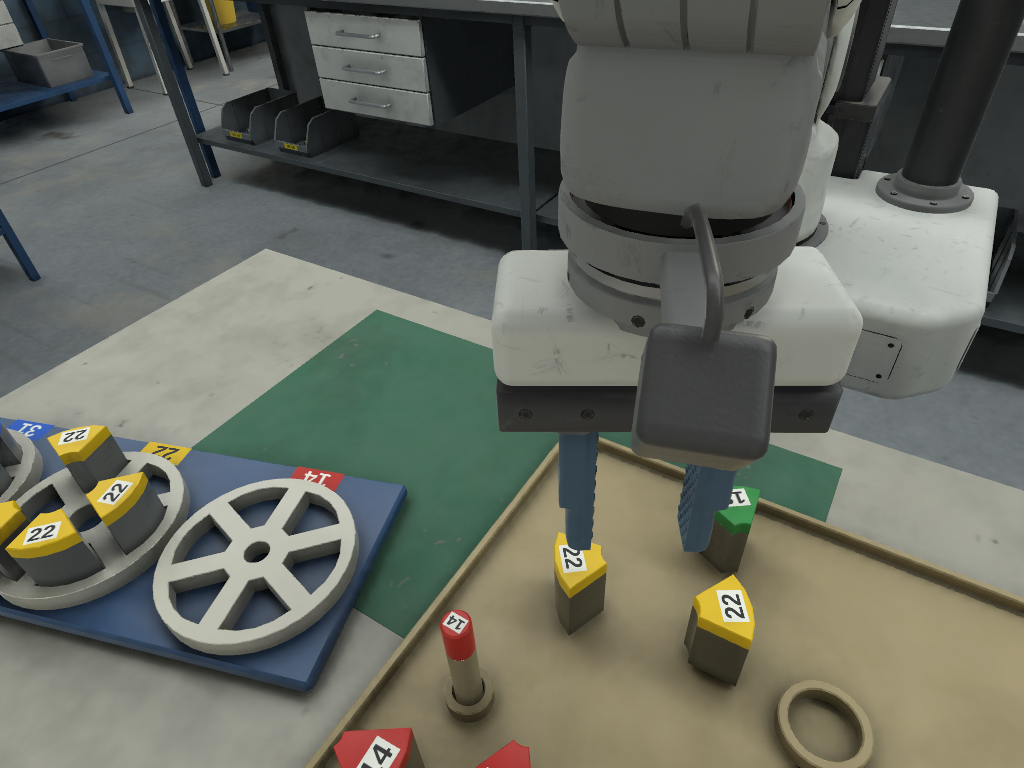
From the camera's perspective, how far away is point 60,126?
3.993 meters

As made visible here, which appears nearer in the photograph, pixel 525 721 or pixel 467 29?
pixel 525 721

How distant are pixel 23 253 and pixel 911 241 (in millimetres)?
2894

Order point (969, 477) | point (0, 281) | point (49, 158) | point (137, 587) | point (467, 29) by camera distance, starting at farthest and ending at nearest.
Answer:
point (49, 158), point (0, 281), point (467, 29), point (969, 477), point (137, 587)

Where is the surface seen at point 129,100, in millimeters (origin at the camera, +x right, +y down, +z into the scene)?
(-2553, -1892, 4355)

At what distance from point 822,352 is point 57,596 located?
41.3cm

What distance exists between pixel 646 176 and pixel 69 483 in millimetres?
445

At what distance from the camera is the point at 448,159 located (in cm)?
266.8

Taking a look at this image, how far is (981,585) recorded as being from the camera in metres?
0.358

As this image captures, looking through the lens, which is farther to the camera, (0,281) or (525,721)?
(0,281)

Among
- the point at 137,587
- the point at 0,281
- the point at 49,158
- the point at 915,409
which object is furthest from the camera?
the point at 49,158

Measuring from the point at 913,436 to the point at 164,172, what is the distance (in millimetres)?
3467

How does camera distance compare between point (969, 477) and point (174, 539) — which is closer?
point (174, 539)

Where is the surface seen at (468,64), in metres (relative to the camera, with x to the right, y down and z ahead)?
(-0.150, -1.105, 2.256)

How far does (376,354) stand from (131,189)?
3257 millimetres

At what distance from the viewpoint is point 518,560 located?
0.395m

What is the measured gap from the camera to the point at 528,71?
6.305ft

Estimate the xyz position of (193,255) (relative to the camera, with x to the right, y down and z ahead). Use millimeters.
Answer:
(-1276, -515, 2614)

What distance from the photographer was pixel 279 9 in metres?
3.118

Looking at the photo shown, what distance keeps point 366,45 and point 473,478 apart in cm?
211.3

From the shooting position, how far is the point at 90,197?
10.237 ft

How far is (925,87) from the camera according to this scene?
1.958m

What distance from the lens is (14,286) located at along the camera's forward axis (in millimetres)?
2491
